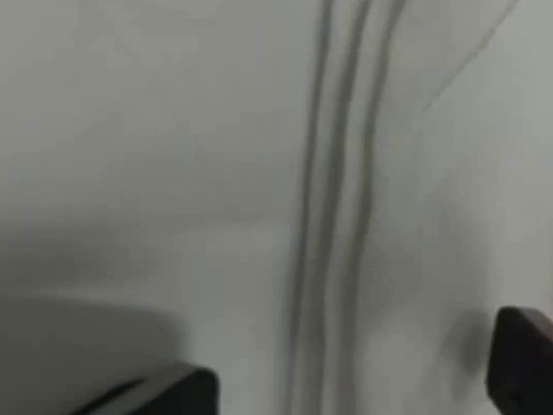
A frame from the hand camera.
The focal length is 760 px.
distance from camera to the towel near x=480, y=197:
17 cm
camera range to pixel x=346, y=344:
16 cm
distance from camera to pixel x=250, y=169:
14 cm
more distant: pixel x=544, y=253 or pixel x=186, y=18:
pixel x=544, y=253
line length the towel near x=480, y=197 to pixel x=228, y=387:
7 cm
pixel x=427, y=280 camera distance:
17 cm
